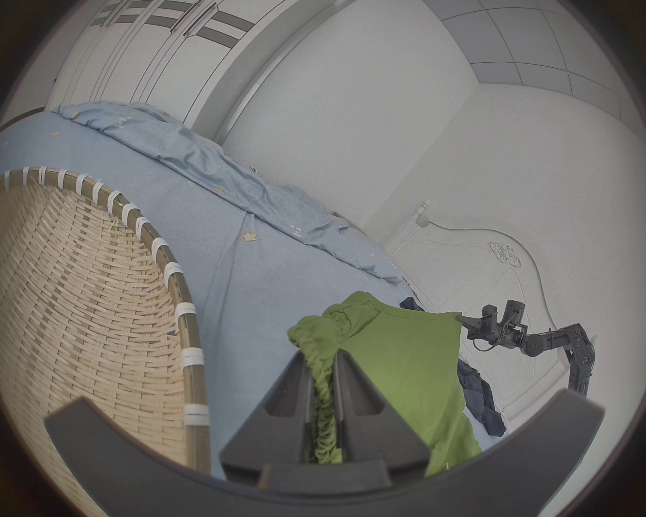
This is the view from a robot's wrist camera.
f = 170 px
Input: What's the depth to the spot at (398,124), in centimeters? Say it as you would aloud.
Output: one hundred twenty-nine centimetres
Input: depth from camera for the spot at (348,209)
Measure in centimeters. Say it as you would aloud.
Output: one hundred sixty-eight centimetres
Input: Could you check if the spot at (412,116) is closer to the camera than 90 centimetres? (Y/N)
Output: N
Input: Would you say the spot at (389,235) lies more than 70 centimetres from where the camera is? (Y/N)
Output: Y
Input: Say how far the spot at (362,225) is from the spot at (398,124). Measure in centimeters. Say it as you would aloud.
Output: one hundred seven centimetres
Input: So how far away from us is the spot at (362,225) in this picture, in centimeters? Say it as you would aloud.
Output: one hundred eighty-three centimetres
Input: Is the camera closer to the spot at (259,205) than to the spot at (352,265)? (Y/N)
Output: Y
